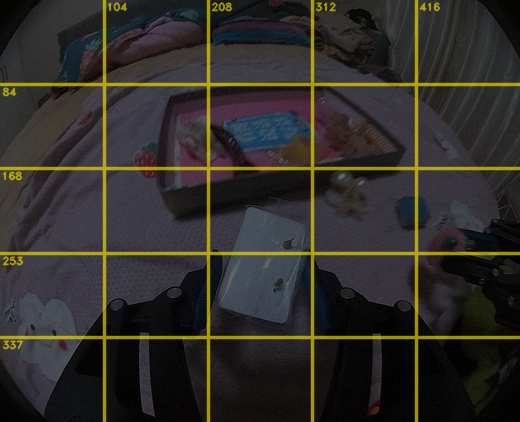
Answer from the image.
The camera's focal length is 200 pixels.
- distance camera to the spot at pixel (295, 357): 111mm
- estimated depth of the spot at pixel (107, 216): 170mm
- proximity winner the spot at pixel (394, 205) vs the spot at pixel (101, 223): the spot at pixel (101, 223)
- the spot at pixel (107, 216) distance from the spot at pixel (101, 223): 10mm
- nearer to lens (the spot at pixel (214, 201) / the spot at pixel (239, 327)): the spot at pixel (239, 327)
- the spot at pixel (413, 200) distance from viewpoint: 183mm
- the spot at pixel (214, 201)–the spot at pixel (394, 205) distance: 204mm
